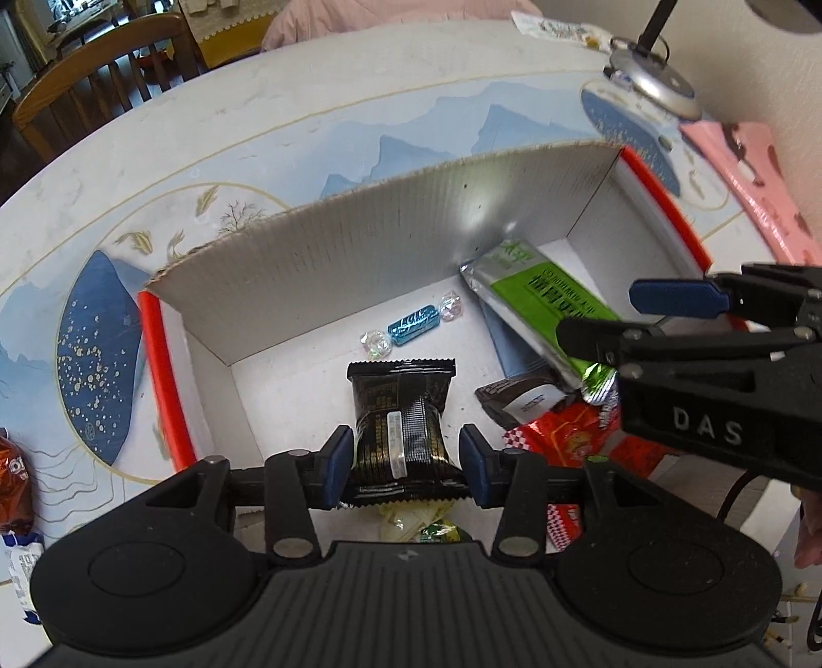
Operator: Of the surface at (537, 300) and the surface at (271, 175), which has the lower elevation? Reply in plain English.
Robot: The surface at (271, 175) is lower.
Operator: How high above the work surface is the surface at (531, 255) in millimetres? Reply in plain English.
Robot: It's 46 millimetres up.
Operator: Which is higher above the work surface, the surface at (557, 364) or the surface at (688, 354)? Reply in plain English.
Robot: It's the surface at (688, 354).
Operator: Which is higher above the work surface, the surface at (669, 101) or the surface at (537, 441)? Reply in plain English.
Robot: It's the surface at (537, 441).
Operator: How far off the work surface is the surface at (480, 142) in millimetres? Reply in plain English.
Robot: Its height is 0 millimetres.
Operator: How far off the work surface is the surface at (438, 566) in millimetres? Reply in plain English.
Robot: Its height is 170 millimetres.
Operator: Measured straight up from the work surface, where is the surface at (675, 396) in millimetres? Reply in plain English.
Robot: Its height is 162 millimetres.
